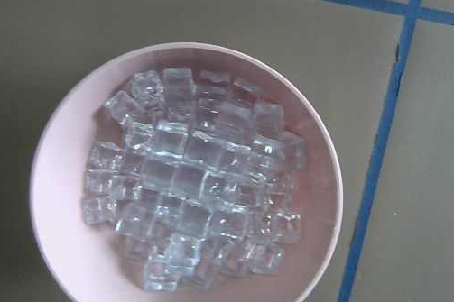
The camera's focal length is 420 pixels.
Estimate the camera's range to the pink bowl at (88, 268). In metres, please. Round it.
0.30 m
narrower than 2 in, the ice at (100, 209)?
yes
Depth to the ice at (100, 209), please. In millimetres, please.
320 mm
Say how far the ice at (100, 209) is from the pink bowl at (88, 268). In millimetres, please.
42 mm
